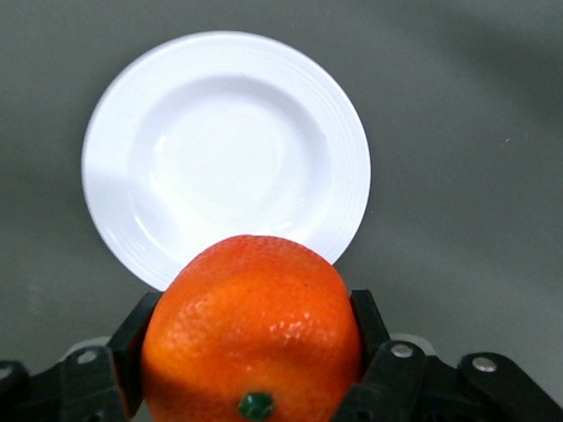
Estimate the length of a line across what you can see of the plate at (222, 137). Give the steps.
Physical span: about 21.8 cm
Edge pixels: (82, 177), (363, 132)
Apparent span = sqrt((363 - 82)^2 + (177 - 132)^2) = 285 px
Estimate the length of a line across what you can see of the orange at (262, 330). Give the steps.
Physical span: about 6.2 cm
Edge pixels: (147, 330), (358, 330)
Apparent span = 358 - 147 = 211 px
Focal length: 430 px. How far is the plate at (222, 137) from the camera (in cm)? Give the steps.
Distance from the camera = focal length * physical span / apparent span = 430 * 21.8 / 285 = 32.9 cm
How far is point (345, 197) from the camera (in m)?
0.352
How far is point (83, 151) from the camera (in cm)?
32.1
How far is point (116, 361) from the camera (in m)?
0.117
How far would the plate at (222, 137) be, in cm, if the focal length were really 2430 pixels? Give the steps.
Distance from the camera = focal length * physical span / apparent span = 2430 * 21.8 / 285 = 185.9 cm
